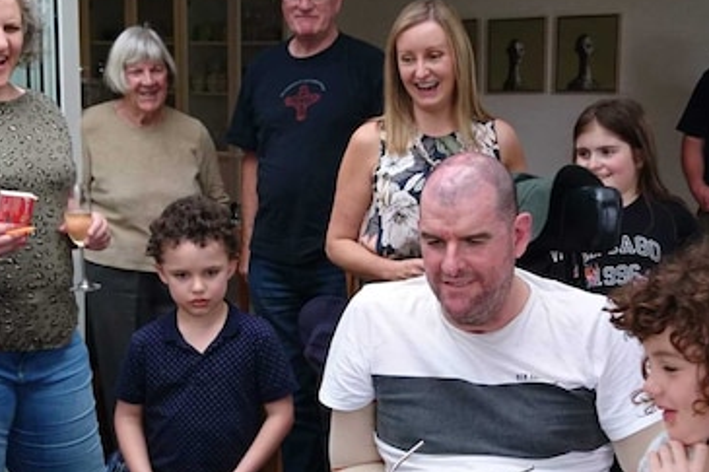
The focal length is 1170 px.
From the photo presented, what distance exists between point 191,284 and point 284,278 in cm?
81

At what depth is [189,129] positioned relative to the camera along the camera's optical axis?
4008 millimetres

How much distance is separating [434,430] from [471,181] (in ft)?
1.40

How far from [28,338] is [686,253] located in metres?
1.42

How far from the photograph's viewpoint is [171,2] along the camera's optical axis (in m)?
6.91

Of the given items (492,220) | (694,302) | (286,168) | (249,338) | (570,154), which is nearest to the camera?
(694,302)

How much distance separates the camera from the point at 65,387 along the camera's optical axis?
254 centimetres

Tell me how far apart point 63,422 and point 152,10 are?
4.86m

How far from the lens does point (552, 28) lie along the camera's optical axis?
639 cm

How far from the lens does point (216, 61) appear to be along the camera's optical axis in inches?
271

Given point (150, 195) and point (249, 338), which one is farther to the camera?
point (150, 195)

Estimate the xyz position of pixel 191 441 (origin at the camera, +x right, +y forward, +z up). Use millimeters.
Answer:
(-374, 2692, -473)

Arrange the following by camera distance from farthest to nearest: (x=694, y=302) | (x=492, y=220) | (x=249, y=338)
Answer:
(x=249, y=338) > (x=492, y=220) > (x=694, y=302)

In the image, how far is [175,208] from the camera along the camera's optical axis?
275 centimetres

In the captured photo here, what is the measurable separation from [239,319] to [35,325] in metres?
0.52

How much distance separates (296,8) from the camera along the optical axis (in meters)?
3.33

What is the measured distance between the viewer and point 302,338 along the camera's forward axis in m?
3.41

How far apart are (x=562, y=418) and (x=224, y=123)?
5.40m

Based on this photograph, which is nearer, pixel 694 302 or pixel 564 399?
pixel 694 302

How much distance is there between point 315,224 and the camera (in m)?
3.44

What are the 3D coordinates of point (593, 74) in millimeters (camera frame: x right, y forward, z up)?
(1276, 6233, 860)

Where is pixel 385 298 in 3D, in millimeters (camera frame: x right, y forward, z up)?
(56, 2084, -111)

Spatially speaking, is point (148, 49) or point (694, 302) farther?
point (148, 49)
